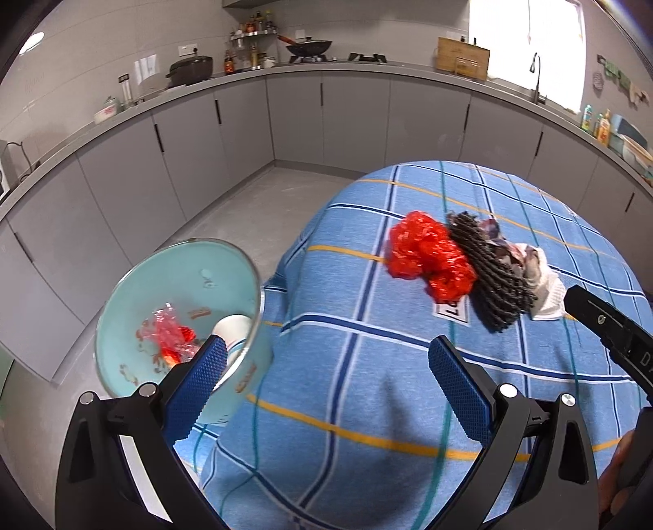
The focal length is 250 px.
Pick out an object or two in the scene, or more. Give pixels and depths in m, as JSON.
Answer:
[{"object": "pale turquoise bin", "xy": [171, 294], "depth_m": 0.319}, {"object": "paper cup", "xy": [234, 330], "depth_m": 0.326}]

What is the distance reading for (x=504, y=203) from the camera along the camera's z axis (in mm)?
329

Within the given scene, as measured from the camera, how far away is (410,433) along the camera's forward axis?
12.6cm

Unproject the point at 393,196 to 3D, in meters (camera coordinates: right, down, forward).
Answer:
(0.088, -0.096, 0.318)

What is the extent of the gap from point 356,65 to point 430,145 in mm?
607

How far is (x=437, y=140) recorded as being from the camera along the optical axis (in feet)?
3.777

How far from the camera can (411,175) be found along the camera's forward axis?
0.360 m

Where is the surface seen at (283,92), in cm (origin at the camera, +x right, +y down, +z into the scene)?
(-27.4, -112.2, 131.0)

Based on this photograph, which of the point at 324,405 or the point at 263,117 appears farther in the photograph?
the point at 263,117

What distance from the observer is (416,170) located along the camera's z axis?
371 mm

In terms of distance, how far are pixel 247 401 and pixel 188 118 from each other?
129.4cm

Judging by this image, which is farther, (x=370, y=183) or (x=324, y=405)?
(x=370, y=183)

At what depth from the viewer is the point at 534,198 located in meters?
0.347

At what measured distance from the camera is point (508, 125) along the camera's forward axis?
883 mm

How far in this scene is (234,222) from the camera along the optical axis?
1.338 metres

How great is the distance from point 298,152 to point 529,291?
1703 millimetres

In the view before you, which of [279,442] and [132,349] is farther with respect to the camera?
[132,349]

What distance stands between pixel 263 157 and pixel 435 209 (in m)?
1.586
